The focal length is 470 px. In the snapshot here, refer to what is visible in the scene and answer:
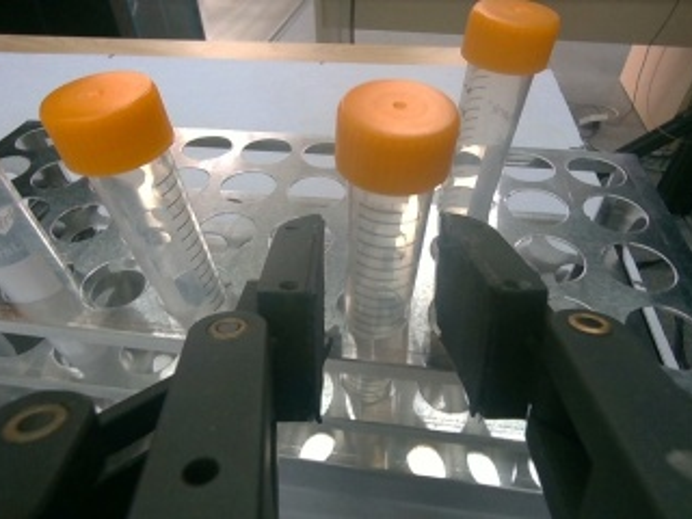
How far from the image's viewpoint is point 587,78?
196.7cm

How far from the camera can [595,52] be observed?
213.6cm

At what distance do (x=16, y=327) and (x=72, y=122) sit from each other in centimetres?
7.0

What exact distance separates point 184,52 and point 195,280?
466 millimetres

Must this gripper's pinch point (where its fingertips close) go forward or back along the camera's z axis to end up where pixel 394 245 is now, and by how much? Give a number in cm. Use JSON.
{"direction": "back", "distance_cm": 2.9}

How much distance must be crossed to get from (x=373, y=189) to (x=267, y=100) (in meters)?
0.32

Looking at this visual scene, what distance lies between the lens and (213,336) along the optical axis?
0.07 meters

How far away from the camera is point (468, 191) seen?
0.14m

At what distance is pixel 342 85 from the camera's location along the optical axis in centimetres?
38.3

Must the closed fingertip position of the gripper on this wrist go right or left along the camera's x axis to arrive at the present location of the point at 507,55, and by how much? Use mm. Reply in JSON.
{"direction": "right", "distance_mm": 28}

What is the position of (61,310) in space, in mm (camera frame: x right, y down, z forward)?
(-73, 13, 121)

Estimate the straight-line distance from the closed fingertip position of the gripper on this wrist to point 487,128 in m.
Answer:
0.05

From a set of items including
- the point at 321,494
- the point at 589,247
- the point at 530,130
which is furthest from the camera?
the point at 530,130

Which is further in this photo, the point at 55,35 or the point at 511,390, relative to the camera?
the point at 55,35

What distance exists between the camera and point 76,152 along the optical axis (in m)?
0.08

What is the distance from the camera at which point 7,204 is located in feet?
0.35

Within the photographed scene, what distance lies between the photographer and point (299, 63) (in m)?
0.42

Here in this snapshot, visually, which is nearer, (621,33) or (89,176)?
(89,176)

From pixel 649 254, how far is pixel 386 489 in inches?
4.32

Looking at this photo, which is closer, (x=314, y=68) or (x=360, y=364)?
(x=360, y=364)

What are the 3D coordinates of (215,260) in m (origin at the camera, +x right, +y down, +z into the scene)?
(-0.037, 0.000, 0.133)

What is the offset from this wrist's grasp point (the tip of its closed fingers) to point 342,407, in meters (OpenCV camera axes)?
(-0.010, 0.034, 0.015)

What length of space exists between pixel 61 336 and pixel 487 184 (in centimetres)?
12.3

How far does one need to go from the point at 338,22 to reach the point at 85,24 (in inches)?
29.44

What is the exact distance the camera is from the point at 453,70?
401 millimetres

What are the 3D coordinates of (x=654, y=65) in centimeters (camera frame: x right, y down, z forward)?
(109.4, -68.8, 165.0)

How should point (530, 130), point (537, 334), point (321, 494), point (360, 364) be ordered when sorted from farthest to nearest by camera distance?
1. point (530, 130)
2. point (321, 494)
3. point (360, 364)
4. point (537, 334)
